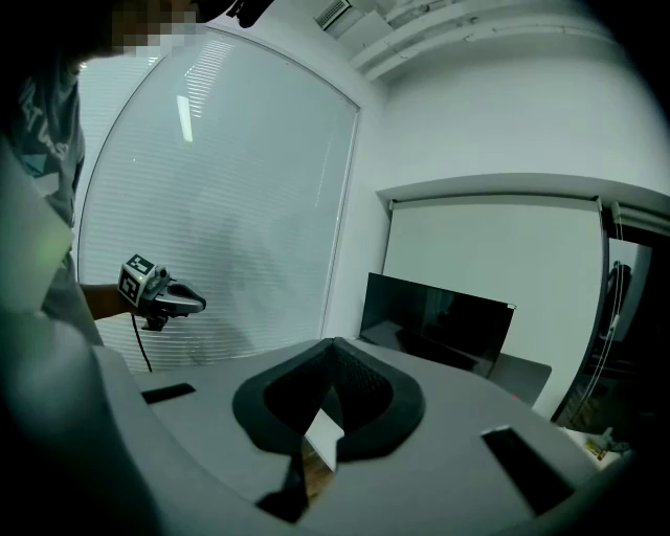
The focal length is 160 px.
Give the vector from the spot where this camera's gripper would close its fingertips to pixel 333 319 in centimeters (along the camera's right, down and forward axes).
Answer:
(-1.6, 27.5, 83.3)

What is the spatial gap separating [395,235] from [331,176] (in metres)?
0.582

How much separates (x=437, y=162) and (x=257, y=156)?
3.029 feet

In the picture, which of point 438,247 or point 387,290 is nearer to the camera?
point 387,290

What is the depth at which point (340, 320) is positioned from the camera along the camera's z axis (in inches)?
38.68

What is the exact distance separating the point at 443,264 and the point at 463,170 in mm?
518

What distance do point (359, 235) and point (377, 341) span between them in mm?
632

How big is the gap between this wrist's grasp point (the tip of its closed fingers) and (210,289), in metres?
0.633

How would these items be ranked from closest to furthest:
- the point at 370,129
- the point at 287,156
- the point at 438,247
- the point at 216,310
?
the point at 216,310, the point at 287,156, the point at 438,247, the point at 370,129

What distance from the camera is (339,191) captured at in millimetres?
865

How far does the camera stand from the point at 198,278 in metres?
0.481

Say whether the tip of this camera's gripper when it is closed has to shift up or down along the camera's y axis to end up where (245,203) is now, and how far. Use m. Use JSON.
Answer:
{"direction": "up", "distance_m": 0.305}

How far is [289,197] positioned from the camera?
681 millimetres

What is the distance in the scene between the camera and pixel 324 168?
772mm

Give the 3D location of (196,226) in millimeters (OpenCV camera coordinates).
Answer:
(-512, -144, 455)

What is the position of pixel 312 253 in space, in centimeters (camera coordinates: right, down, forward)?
(-12.7, -6.4, 80.7)

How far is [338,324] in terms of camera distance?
975 mm

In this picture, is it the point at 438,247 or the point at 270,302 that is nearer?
the point at 270,302

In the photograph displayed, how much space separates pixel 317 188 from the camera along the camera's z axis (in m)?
0.770

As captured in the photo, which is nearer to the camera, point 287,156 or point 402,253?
point 287,156

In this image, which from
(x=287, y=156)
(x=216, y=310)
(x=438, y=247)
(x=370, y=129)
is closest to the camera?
(x=216, y=310)

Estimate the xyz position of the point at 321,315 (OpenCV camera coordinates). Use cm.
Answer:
(-8.9, 28.9, 90.0)

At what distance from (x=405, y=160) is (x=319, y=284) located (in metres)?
0.951

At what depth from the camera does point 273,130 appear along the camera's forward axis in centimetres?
56.5

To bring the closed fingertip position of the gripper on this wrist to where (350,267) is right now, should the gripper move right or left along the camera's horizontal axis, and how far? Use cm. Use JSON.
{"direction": "right", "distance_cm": 8.8}

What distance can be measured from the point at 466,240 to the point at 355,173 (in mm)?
750

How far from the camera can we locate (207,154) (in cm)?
42.5
